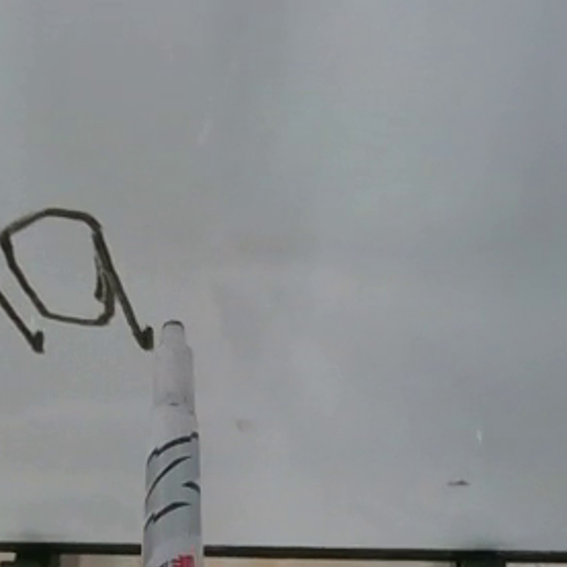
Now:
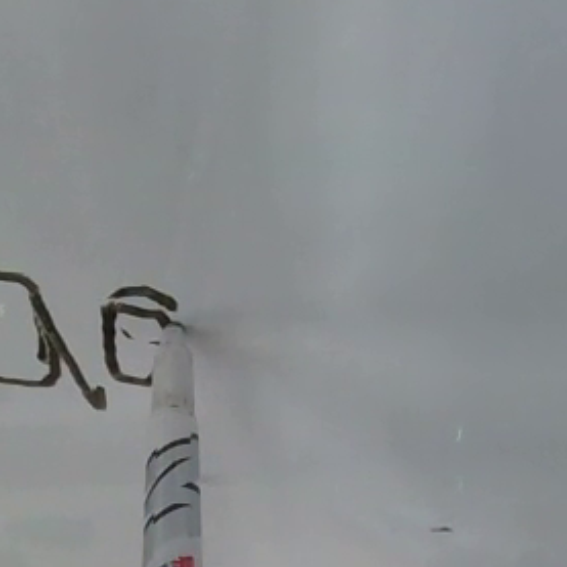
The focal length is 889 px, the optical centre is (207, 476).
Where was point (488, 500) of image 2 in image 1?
[503, 451]
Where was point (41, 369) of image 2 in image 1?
[97, 308]
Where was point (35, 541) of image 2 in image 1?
[77, 486]
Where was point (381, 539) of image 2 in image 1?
[402, 490]
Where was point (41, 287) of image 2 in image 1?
[103, 226]
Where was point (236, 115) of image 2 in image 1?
[287, 63]
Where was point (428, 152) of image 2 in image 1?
[455, 100]
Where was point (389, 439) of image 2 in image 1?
[413, 385]
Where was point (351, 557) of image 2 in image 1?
[372, 509]
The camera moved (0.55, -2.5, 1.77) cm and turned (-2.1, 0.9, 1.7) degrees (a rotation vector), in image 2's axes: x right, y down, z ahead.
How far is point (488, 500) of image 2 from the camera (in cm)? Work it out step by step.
Match in image 1: (503, 451)
Lens distortion: small
With the camera's turn undone = (503, 451) rotated by (2.1, -0.9, -1.7) degrees = (487, 410)
Disparity in y = 410 − 500 = -90 px
Pixels from centre = 410 − 476 = -66 px
Depth = (focal length × move down − pixels from centre × move ahead) / disparity = (889 × (-2.5) − (-66) × 1.77) / (-90) = (-2222.5 − (-116.82)) / (-90) = -2105.68 / (-90) = 23.4 cm
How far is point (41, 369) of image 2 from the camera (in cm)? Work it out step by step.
Match in image 1: (97, 308)
Lens distortion: small
With the camera's turn undone = (97, 308) rotated by (2.1, -0.9, -1.7) degrees = (76, 277)
Disparity in y = 277 − 369 = -92 px
Pixels from centre = 277 − 476 = -199 px
Depth = (focal length × move down − pixels from centre × move ahead) / disparity = (889 × (-2.5) − (-199) × 1.77) / (-92) = (-2222.5 − (-352.23)) / (-92) = -1870.27 / (-92) = 20.3 cm
